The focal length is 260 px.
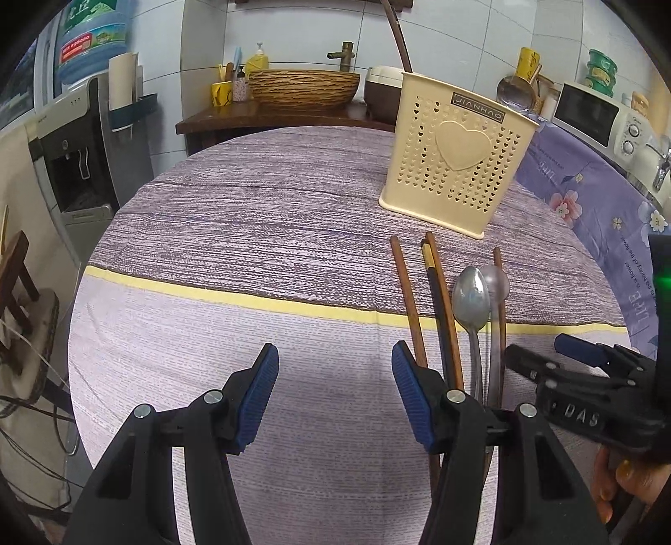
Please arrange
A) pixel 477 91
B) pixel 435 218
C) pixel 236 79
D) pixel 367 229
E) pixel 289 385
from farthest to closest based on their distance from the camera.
pixel 477 91, pixel 236 79, pixel 435 218, pixel 367 229, pixel 289 385

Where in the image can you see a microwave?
(600, 113)

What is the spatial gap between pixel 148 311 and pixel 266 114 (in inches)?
27.72

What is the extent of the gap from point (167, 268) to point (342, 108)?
81.5cm

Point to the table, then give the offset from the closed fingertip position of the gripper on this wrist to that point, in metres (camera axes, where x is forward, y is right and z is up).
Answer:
(235, 235), offset (0.092, -0.093, 0.077)

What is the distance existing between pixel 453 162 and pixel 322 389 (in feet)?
0.76

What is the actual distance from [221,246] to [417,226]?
0.20 metres

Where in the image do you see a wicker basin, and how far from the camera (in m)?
[304,88], 0.592 m

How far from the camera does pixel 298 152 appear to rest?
1.230 feet

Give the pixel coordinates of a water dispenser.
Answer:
[80, 147]

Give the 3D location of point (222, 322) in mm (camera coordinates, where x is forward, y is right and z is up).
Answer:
(161, -77, -27)

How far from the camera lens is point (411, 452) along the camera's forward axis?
11.7cm

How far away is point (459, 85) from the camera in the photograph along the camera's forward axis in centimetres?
86.9

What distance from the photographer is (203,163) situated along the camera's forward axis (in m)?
0.33

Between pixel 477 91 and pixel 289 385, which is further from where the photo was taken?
pixel 477 91

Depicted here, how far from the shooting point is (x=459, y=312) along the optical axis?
181 millimetres

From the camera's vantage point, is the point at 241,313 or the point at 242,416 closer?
the point at 242,416

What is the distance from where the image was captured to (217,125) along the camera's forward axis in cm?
61.4

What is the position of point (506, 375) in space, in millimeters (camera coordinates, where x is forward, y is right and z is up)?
(152, 126, -70)

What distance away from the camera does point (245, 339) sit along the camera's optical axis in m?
0.15

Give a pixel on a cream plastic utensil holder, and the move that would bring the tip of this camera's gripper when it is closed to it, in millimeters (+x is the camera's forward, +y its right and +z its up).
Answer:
[455, 162], offset (85, 118, 153)

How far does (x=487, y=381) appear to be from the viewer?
149 millimetres
